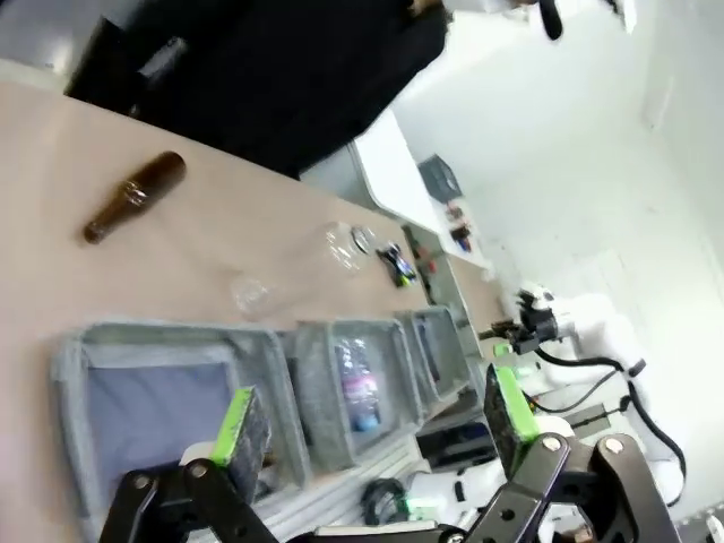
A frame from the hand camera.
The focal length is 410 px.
the surface at [200, 174] or the surface at [490, 197] in front: the surface at [200, 174]
the surface at [588, 45] depth (from camera): 6 ft
sensor-to-surface at [682, 348] distance: 9 ft
the surface at [627, 201] distance from viewpoint: 10 ft
distance camera to the surface at [306, 203]: 3 ft
